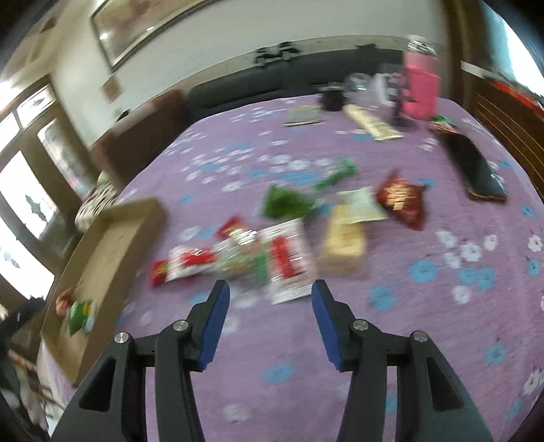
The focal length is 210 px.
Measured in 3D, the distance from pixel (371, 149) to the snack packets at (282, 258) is twenty-two centimetres.
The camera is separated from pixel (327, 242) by eighteen centimetres.
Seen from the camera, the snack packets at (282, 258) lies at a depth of eighteen centimetres.
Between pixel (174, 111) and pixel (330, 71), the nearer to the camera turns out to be pixel (330, 71).
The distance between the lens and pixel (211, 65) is one hundred twenty-seven centimetres.
